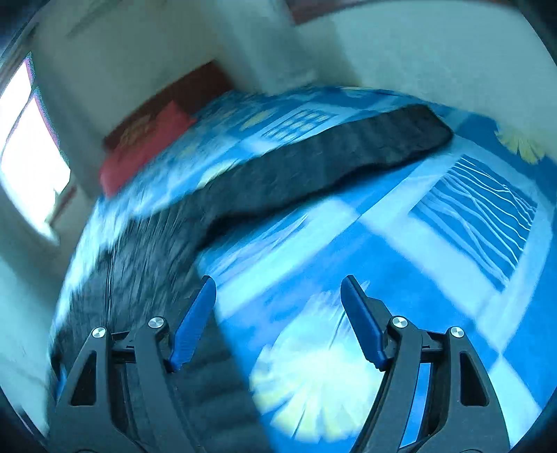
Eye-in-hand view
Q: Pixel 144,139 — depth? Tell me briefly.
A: The depth of pixel 144,139 is 44.6 in.
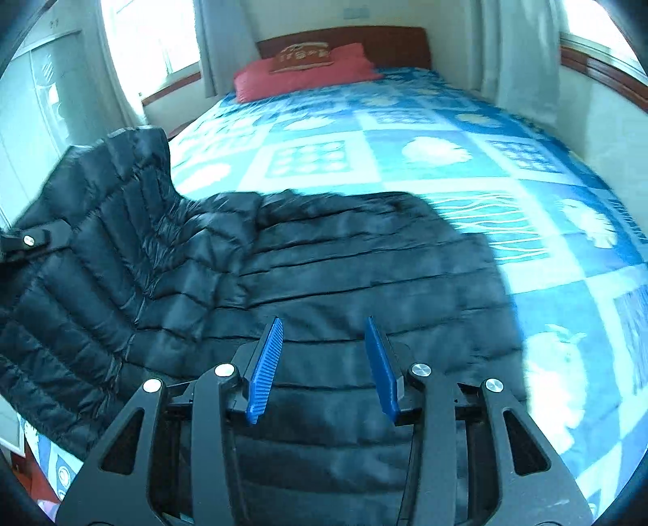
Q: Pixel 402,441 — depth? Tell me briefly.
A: The depth of pixel 402,441 is 5.0 in.
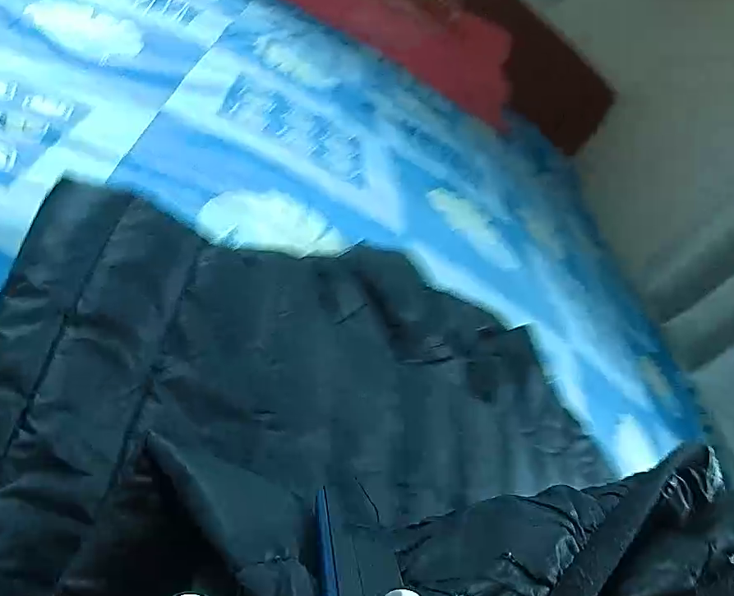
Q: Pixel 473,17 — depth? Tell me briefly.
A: The depth of pixel 473,17 is 52.9 in.
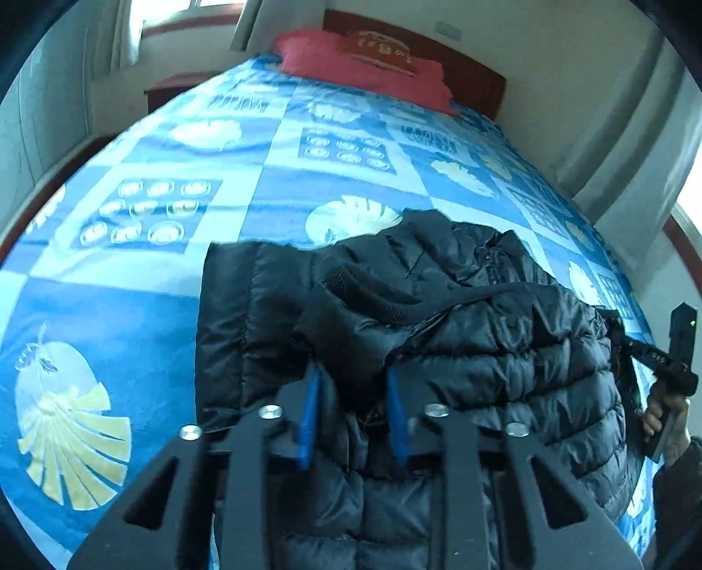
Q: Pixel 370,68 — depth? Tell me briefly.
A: The depth of pixel 370,68 is 32.8 in.
